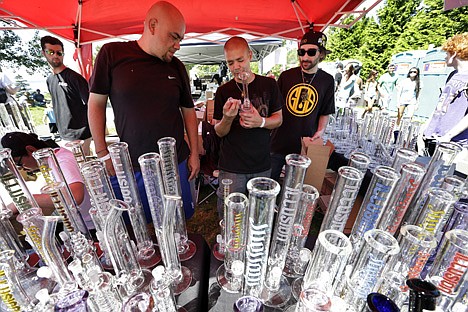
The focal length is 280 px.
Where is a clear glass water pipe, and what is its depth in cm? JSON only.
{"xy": [284, 230], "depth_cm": 78.0}
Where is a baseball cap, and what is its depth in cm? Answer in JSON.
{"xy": [315, 39], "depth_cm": 178.2}
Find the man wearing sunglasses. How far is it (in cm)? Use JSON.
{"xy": [303, 100], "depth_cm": 185.3}
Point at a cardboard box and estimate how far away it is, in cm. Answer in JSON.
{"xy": [316, 160], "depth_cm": 162.3}
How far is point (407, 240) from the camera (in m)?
0.665
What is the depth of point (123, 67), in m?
1.354
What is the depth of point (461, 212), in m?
0.767
